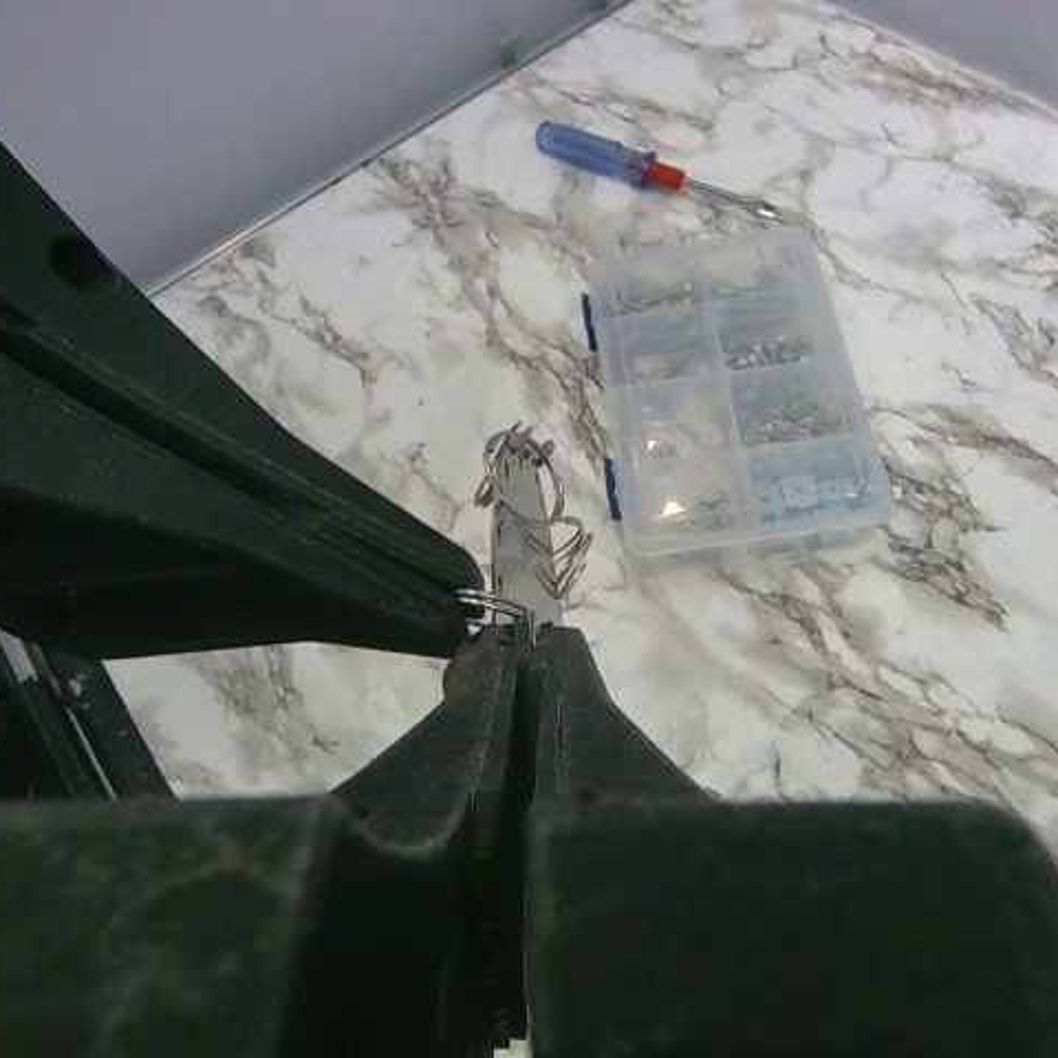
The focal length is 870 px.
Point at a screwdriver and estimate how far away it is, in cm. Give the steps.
Location: (594, 153)
Endpoints: (536, 135), (779, 212)
Apparent size = sqrt((779 - 536)^2 + (212 - 135)^2) = 255 px
True size: about 18.8 cm
Distance from the camera = focal length * true size / apparent size = 870 * 18.8 / 255 = 64.1 cm
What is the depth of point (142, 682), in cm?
47.7
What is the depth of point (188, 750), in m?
0.454
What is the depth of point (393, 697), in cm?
45.4
